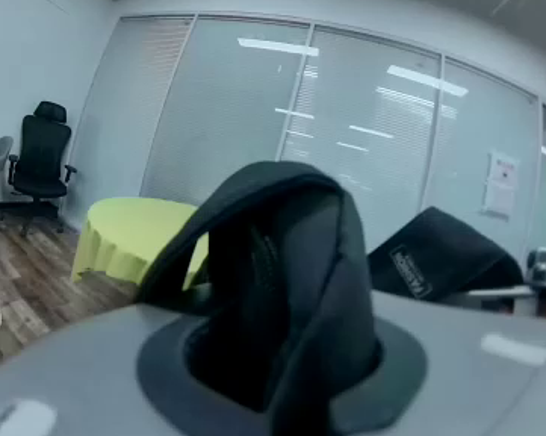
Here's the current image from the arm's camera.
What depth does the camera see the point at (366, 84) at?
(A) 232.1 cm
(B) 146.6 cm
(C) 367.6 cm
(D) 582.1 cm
B
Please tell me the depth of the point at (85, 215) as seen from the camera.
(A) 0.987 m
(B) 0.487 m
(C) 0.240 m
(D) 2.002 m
D
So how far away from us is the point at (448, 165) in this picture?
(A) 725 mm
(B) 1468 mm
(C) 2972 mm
B
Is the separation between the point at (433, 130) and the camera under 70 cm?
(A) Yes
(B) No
B
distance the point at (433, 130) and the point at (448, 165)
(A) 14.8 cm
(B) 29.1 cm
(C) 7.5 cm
B
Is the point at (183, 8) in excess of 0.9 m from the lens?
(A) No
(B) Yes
B
